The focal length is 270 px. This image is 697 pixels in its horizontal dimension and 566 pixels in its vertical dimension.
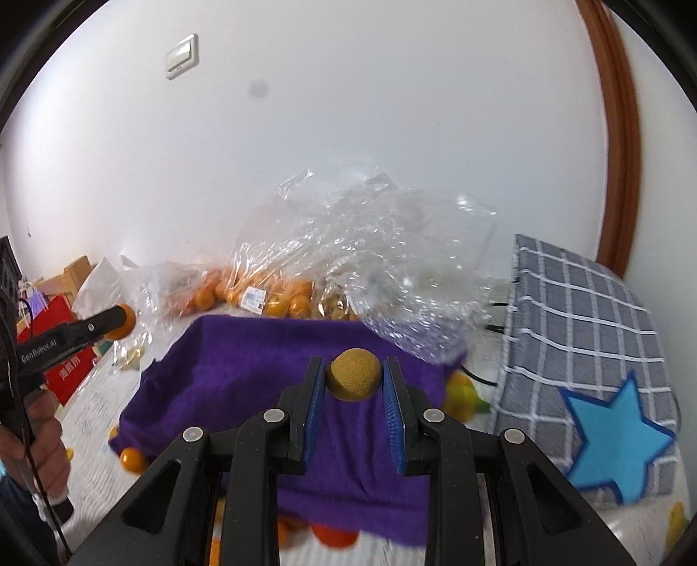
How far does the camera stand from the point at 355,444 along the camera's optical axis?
209mm

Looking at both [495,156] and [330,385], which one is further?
[495,156]

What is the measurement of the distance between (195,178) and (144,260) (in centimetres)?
32.8

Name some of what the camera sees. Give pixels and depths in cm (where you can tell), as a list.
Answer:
- purple towel (244, 370): 30.4 cm
- red box (67, 365)
- blue star (617, 439)
- small round brown fruit (354, 380): 11.5 cm

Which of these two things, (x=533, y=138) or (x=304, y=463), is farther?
(x=533, y=138)

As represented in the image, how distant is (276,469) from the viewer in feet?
0.201

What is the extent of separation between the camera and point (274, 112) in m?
0.356

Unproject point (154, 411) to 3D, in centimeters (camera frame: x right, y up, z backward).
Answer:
(-24.0, -13.8, -23.6)

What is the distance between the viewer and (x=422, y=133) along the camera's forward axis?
1.131 feet

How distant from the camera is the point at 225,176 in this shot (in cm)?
42.7

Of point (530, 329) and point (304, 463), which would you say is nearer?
point (304, 463)

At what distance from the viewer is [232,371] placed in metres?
0.303

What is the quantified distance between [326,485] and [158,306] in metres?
0.384

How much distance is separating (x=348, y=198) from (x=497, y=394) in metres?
0.326

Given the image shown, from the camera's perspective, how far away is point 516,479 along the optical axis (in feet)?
0.150

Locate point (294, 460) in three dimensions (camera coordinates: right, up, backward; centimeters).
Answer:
(-1.6, -4.4, -6.2)

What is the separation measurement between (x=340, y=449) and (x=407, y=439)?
0.166 meters

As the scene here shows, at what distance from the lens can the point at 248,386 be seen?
0.281 m
